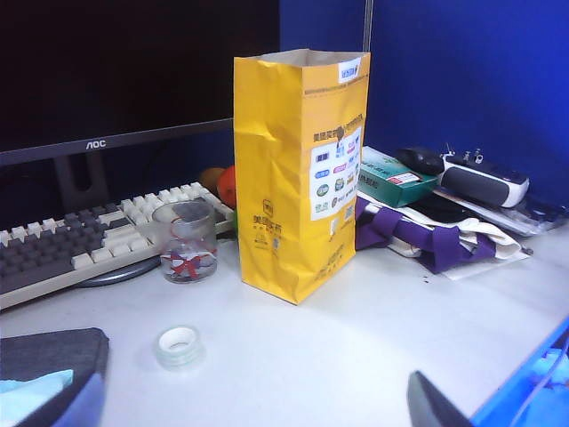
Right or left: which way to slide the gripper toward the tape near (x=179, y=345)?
left

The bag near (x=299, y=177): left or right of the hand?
right

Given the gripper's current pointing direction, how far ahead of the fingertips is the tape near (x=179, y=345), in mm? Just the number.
242

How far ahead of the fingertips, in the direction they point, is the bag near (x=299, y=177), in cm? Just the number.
32.0

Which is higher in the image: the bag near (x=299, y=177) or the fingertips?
the bag near (x=299, y=177)

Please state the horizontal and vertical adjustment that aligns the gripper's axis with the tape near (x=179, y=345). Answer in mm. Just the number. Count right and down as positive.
(-113, 250)

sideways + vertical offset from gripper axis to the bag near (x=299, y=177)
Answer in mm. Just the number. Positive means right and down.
(14, 90)

